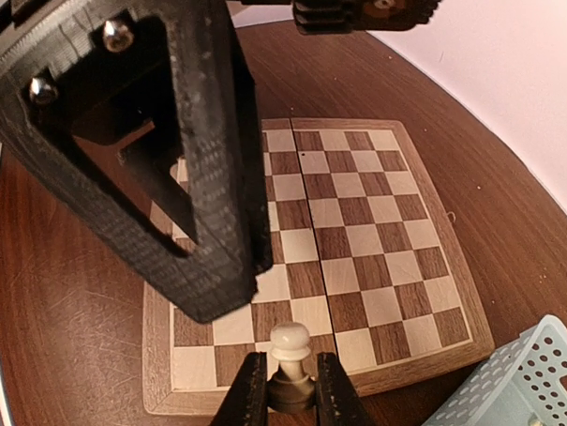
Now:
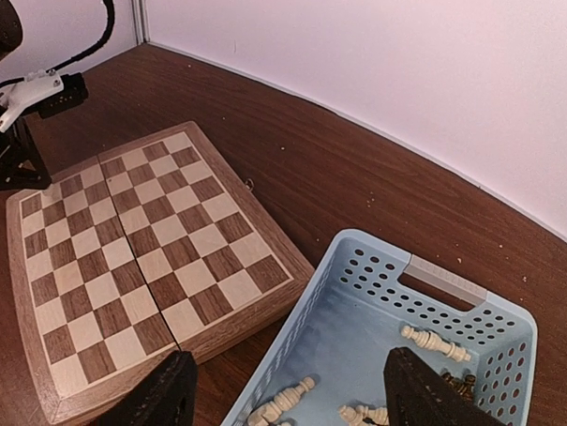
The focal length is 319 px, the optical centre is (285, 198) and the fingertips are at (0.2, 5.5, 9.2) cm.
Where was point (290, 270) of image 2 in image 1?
[472, 331]
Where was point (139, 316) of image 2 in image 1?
[307, 330]
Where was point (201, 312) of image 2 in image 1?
[377, 349]
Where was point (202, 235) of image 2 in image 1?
[399, 261]
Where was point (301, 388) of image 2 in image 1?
out of view
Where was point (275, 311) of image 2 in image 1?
[447, 370]
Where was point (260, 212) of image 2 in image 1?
[458, 255]
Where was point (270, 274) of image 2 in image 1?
[454, 328]
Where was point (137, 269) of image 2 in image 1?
[319, 274]
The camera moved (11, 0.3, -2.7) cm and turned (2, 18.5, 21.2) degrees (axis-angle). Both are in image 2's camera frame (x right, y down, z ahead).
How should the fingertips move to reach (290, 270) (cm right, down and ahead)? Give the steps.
Match in image 1: (472, 331)
Lens distortion: too large to triangulate
Estimated depth ≈ 29.4 cm
Right of the camera ≈ 0.5 cm
Down from the camera ≈ 6.8 cm
Offset = (right, down, depth) − fingertips = (0.5, 6.8, 29.4) − (0.2, 5.5, 9.2) = (0.3, 1.3, 20.2) cm
Would closing now pinch that exact spot? no
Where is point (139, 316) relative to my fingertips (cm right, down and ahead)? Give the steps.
Match in image 1: (307, 330)
Lens distortion: too large to triangulate
Estimated depth ≈ 24.4 cm
Right of the camera ≈ -12.7 cm
Down from the camera ≈ 10.3 cm
Offset = (right, down, depth) − fingertips = (-12.7, 10.3, 24.4) − (0.2, 5.5, 9.2) = (-12.9, 4.8, 15.2) cm
Would closing now pinch that exact spot? no
